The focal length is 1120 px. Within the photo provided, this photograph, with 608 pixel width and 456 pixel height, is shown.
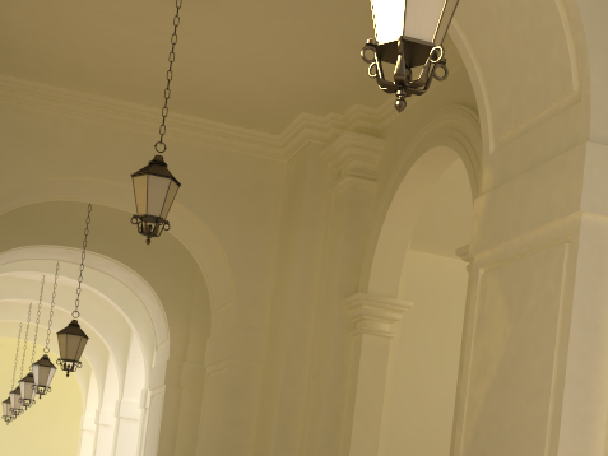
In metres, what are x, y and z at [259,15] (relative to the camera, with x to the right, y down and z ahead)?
(-0.46, -2.11, 11.96)

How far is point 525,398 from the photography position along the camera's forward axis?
6940 millimetres

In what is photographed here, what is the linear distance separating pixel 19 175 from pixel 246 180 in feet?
9.70

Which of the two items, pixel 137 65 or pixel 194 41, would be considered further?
pixel 137 65

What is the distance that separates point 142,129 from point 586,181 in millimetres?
9019

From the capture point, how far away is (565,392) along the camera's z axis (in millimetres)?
6529

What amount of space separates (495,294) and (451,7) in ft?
10.3

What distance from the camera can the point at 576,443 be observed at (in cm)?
649

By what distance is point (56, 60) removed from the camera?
1372 centimetres

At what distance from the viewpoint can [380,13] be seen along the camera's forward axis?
483cm

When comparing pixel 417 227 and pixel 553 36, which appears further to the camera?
pixel 417 227

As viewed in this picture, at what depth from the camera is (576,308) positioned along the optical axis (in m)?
6.66

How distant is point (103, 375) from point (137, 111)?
58.3 ft

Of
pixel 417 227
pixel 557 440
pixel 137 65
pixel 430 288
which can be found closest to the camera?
pixel 557 440

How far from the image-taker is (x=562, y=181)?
23.1 ft

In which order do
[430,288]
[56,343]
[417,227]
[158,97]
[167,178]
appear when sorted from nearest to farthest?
[167,178] → [158,97] → [417,227] → [430,288] → [56,343]

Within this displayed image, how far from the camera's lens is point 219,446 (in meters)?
14.4

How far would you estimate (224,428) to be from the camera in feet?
47.5

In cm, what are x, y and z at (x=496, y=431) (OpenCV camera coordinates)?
(126, 132, 721)

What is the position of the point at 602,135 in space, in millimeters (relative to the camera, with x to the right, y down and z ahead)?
(1788, -534, 6949)

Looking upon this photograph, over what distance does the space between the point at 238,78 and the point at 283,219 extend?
2283mm

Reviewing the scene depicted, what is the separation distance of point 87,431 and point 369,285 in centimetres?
2343

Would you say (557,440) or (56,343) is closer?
(557,440)
